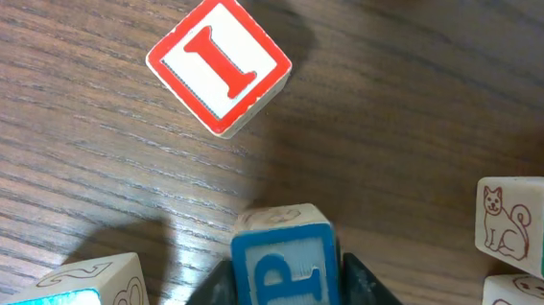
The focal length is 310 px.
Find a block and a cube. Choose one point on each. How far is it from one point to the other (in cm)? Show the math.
Block: pixel (217, 60), depth ≈ 8.4 cm
Cube: pixel (282, 245), depth ≈ 8.8 cm
Offset in the image plane ≈ 5.4 cm
Depth offset = 8.8 − 8.4 = 0.4 cm
Distance = √(offset in the image plane² + depth offset²) = √(5.4² + 0.4²) = 5.4 cm
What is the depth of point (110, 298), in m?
0.092
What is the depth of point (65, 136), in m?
0.110
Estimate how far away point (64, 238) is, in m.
0.114
